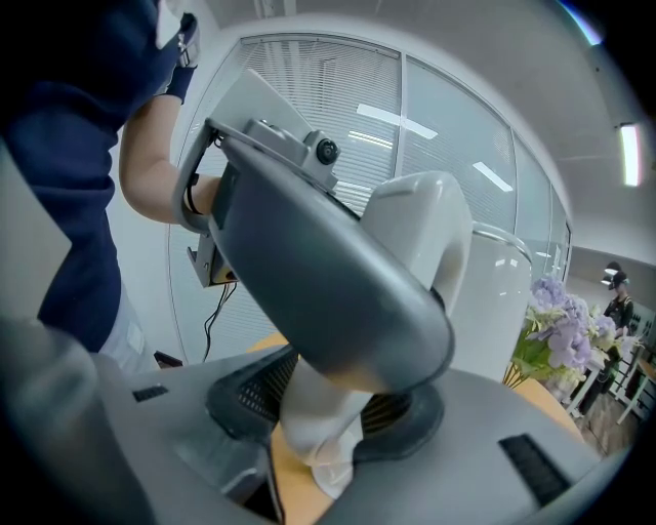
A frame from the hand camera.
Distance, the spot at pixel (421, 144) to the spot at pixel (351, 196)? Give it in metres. Around 0.480 m, point to point.
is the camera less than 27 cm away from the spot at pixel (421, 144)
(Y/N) N
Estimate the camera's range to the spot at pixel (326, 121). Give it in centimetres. Around 54.5 cm.
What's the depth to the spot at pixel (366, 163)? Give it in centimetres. The spot at pixel (366, 163) sits about 59.8 cm away.
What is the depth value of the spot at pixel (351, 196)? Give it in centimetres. Depth: 62.4 cm.
